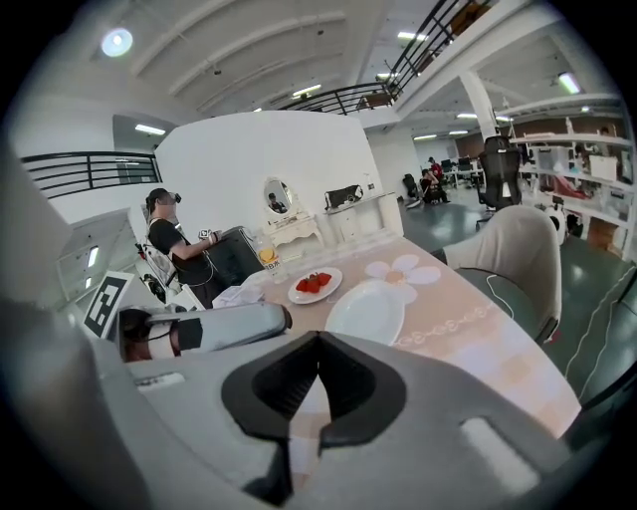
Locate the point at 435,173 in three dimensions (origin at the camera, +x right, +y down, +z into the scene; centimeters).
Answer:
(329.5, -233.2, 337.5)

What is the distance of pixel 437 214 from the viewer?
251.6 centimetres

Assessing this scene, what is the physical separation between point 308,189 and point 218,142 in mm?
1798

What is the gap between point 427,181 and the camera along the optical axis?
3.361 meters

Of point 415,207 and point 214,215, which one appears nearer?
point 214,215

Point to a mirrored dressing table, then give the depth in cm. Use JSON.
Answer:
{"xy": [283, 215], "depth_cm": 239.2}

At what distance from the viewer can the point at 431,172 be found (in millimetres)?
3274

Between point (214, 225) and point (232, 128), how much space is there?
1707 millimetres

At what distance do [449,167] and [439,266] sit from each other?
5.725 m

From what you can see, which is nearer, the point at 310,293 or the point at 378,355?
the point at 378,355

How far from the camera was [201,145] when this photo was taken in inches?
74.11

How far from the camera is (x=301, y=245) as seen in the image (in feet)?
7.675

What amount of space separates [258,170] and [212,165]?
878 mm

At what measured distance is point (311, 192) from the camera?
2.228 m

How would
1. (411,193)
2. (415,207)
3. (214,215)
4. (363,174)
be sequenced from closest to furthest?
(363,174)
(214,215)
(415,207)
(411,193)

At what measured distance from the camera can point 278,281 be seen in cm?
49.1

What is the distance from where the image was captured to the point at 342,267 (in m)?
0.432

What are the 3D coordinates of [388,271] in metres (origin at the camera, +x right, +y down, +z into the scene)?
(0.158, 0.037, 0.329)
